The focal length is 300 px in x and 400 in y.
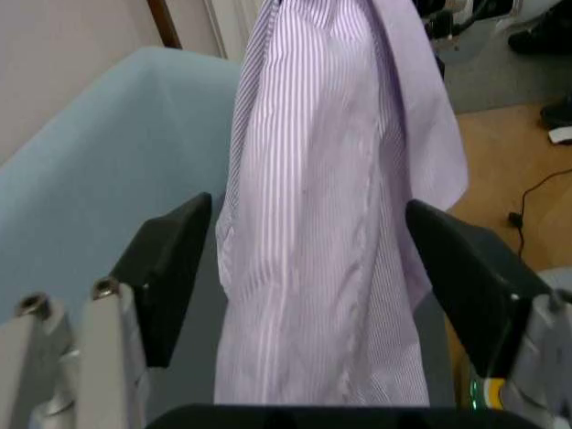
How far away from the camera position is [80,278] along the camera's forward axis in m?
0.548

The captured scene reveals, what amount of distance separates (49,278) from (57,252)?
34mm

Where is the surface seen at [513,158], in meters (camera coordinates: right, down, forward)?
(0.865, -0.159, 1.123)

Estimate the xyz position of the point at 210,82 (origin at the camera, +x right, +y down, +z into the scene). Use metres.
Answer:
(-0.194, -0.253, 0.750)

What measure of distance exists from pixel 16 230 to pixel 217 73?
1.571 feet

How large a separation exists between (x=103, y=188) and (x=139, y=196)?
8.9 centimetres

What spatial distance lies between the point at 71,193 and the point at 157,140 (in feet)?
0.786

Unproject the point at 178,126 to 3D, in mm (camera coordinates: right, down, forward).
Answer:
(-296, -181, 803)

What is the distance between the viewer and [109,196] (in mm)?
610

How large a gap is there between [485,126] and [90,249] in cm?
143.9

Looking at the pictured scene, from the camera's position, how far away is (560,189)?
39.47 inches

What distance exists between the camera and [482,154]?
1174 millimetres

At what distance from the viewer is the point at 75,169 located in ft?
1.802

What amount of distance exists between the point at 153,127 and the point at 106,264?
27.5 centimetres

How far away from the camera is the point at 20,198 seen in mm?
470

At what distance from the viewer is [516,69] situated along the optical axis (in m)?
1.368

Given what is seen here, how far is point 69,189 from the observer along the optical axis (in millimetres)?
535

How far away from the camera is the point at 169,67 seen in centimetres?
76.2
